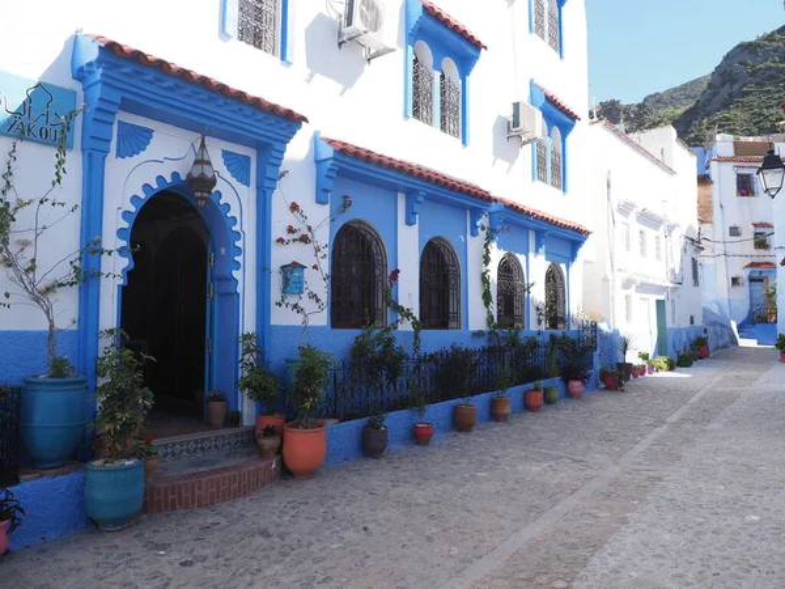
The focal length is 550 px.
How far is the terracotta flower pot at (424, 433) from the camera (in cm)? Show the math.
Opposite edges: (423, 421), (423, 445)
True span ~ 33.3 cm
Apparent span = 445 - 421 = 24 px
Depth = focal length * true span / apparent span = 550 * 33.3 / 24 = 763.1 cm
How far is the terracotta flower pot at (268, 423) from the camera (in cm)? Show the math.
Opposite edges: (255, 424), (284, 424)
True span ~ 32.7 cm
Apparent span = 284 - 255 = 29 px
Depth = focal length * true span / apparent span = 550 * 32.7 / 29 = 620.2 cm
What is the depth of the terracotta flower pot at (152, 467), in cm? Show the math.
Opposite edges: (149, 456), (149, 479)
True span ~ 21.1 cm
Apparent span = 479 - 456 = 23 px
Depth = focal length * true span / apparent span = 550 * 21.1 / 23 = 504.6 cm
